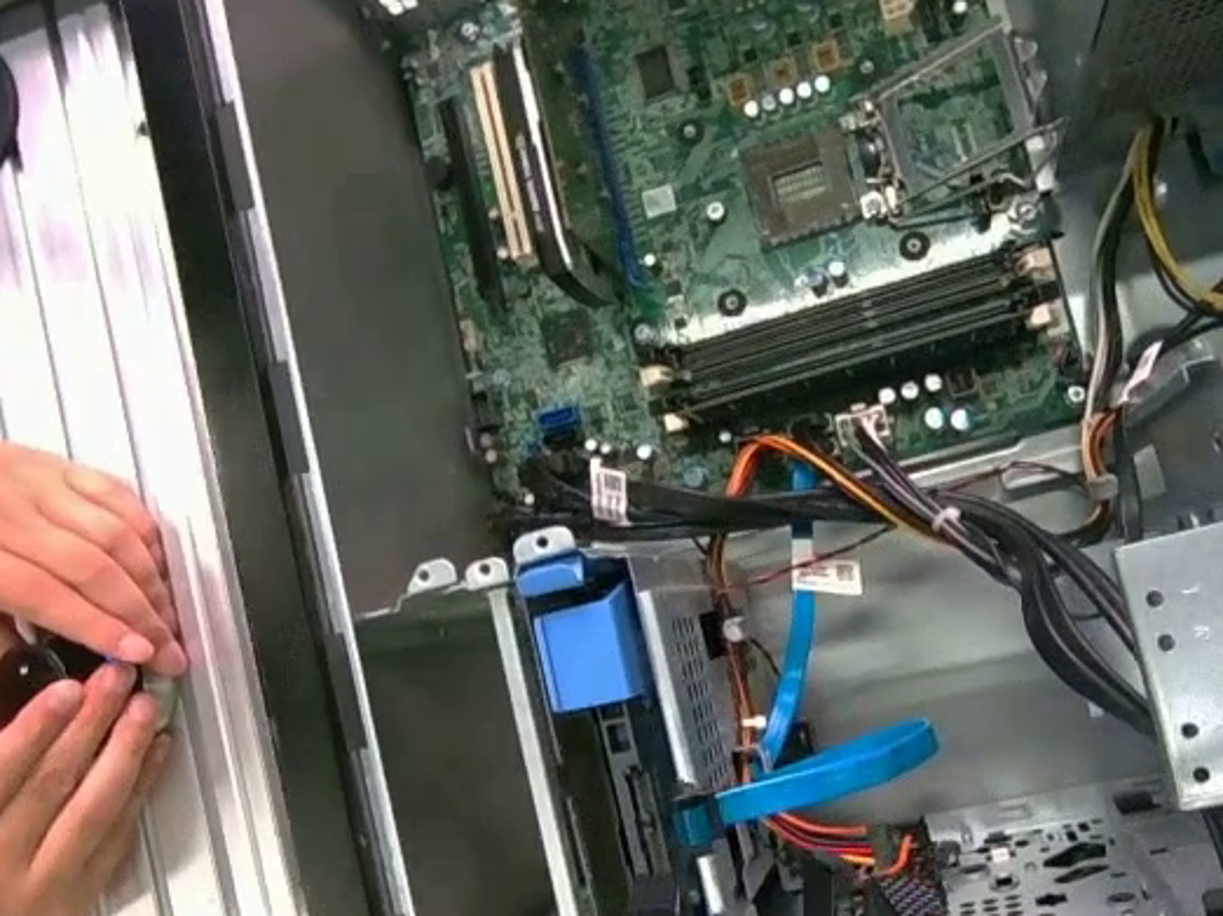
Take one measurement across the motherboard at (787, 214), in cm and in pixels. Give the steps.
Actual size ≈ 24.8 cm
Endpoints: (446, 256), (1037, 184)
Size in pixels = √((1037 - 446)² + (256 - 184)²) = 595 px
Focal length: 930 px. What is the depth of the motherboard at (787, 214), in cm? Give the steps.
Distance from the camera = focal length · actual size / size in pixels = 930 · 24.8 / 595 = 38.8 cm
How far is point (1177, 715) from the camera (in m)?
0.206
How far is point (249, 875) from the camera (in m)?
0.452
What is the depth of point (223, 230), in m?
0.252
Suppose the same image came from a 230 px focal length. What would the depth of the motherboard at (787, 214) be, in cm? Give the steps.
Distance from the camera = focal length · actual size / size in pixels = 230 · 24.8 / 595 = 9.6 cm
